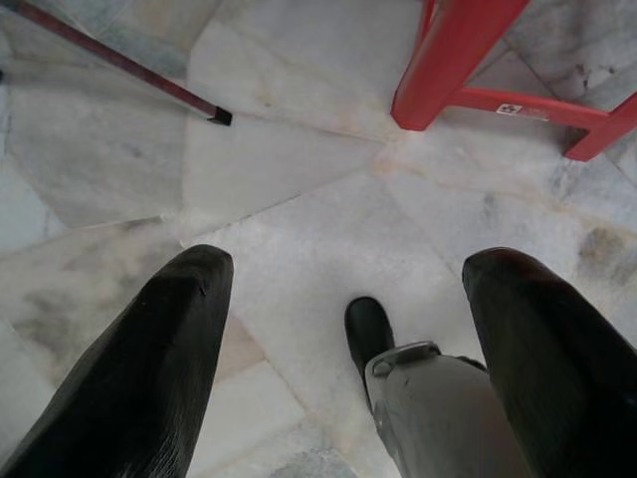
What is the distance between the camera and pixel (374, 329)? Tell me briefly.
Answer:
Roughly 61.6 centimetres.
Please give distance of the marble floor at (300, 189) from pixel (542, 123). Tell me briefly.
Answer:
41.5 centimetres or so.
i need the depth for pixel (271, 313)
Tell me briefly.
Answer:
65.1 centimetres, roughly.
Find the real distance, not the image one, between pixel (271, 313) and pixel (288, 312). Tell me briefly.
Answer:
It's about 2.7 centimetres.
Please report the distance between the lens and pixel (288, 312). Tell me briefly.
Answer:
Roughly 65.1 centimetres.
